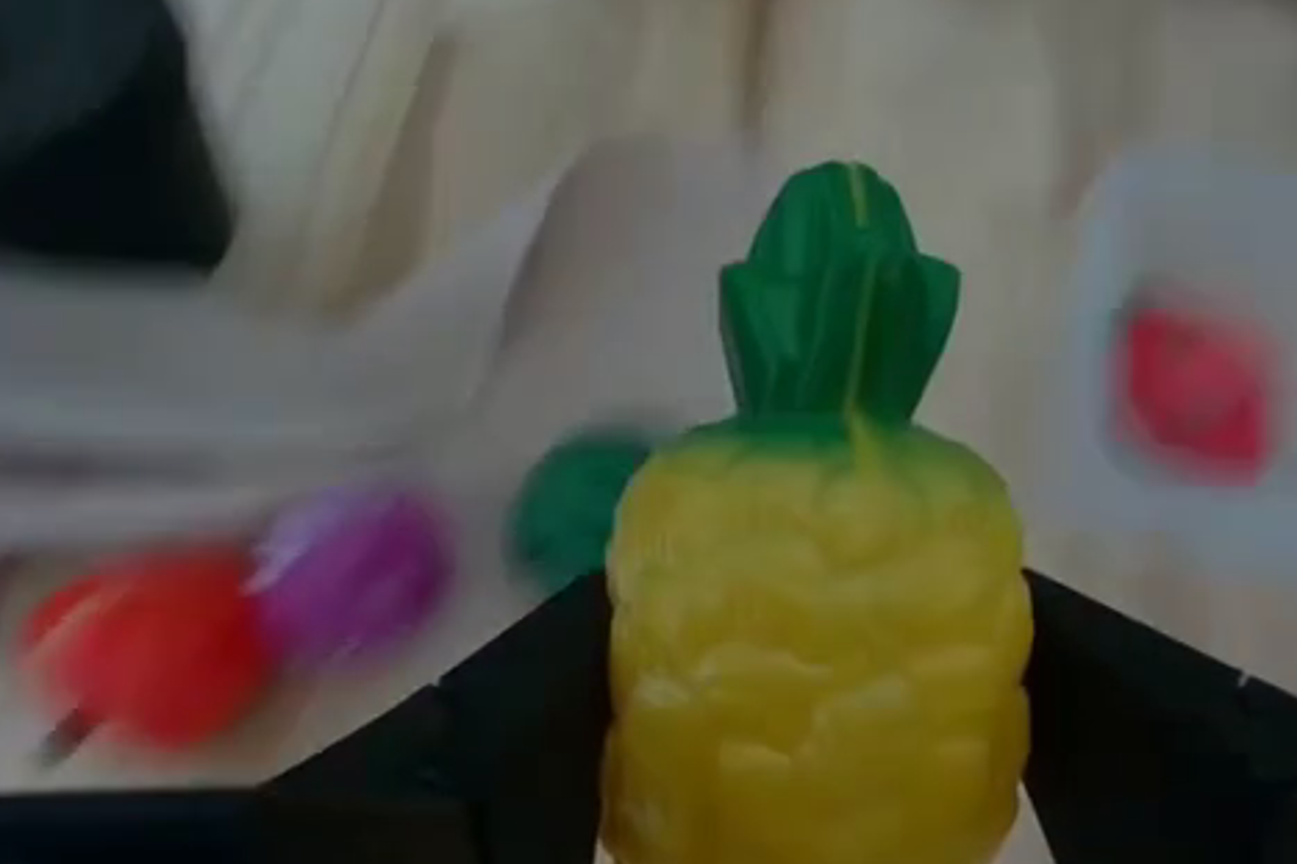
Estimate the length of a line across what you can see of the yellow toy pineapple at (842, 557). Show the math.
Physical span: about 3.9 cm
Opposite edges: (606, 551), (1020, 562)
Span in the image = sqrt((1020 - 606)^2 + (562 - 551)^2) = 414 px
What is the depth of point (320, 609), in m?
0.250
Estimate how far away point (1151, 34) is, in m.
0.418
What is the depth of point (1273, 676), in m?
0.307
